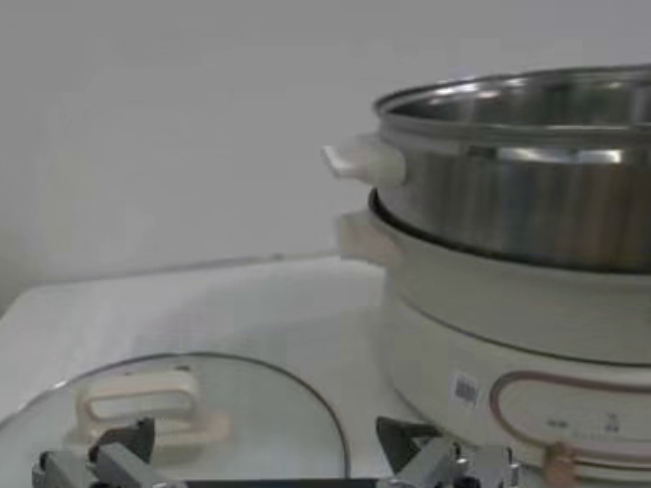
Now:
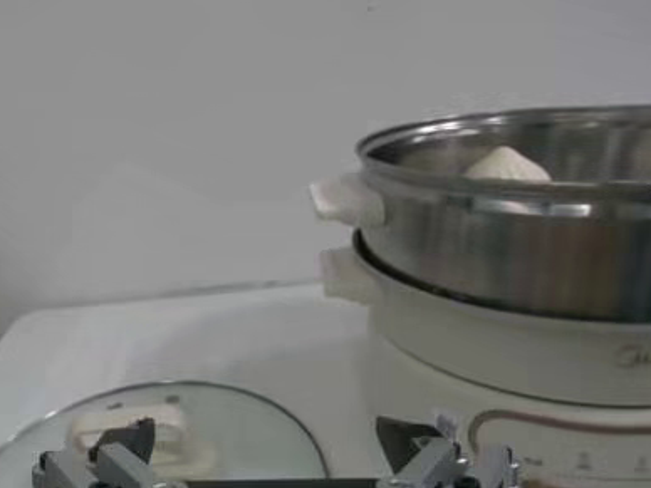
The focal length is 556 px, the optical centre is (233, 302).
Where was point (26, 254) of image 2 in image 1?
[30, 227]
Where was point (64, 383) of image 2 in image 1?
[71, 355]
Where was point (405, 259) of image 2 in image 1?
[425, 216]
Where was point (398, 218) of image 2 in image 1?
[419, 175]
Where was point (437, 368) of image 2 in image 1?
[457, 329]
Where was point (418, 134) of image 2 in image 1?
[436, 97]
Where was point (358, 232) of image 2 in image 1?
[374, 194]
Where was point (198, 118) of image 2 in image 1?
[205, 86]
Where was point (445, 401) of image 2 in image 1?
[466, 364]
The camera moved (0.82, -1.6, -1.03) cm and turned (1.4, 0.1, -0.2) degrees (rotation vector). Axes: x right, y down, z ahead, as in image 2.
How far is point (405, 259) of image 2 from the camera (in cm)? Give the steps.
Match in image 1: (425, 216)
Lens distortion: small
Without the rotation = (425, 216) rotated by (-1.4, -0.1, 0.2) degrees = (424, 231)
Disparity in y = 231 - 259 = -28 px
Pixels from centre = 231 - 302 = -71 px
Depth = (focal length * move down - pixels from centre * move ahead) / disparity = (556 * (-1.6) - (-71) * (-1.03)) / (-28) = (-889.6 - 73.13) / (-28) = -962.73 / (-28) = 34.4 cm
